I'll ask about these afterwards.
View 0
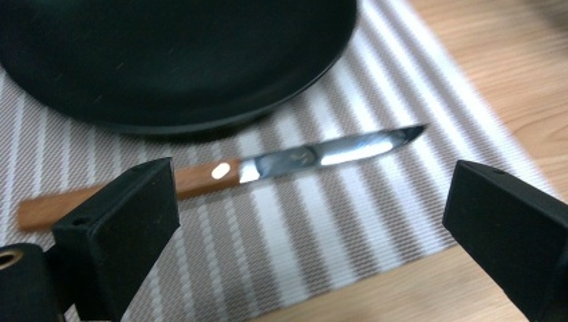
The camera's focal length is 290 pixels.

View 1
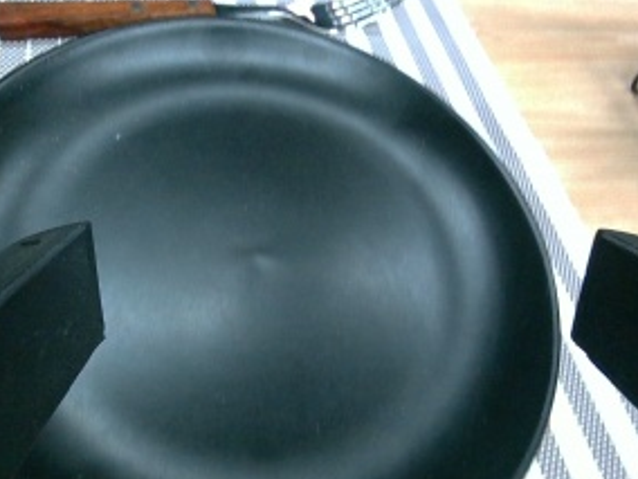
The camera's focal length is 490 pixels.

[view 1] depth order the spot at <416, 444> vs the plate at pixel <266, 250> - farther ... the plate at pixel <266, 250>
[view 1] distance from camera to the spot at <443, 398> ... 6.5 in
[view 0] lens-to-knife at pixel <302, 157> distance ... 6.0 in
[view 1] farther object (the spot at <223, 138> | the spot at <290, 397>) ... the spot at <223, 138>
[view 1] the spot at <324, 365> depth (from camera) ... 6.5 in
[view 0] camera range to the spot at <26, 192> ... 5.6 in
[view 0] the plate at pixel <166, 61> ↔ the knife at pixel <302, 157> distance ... 4.0 in
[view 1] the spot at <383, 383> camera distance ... 6.5 in
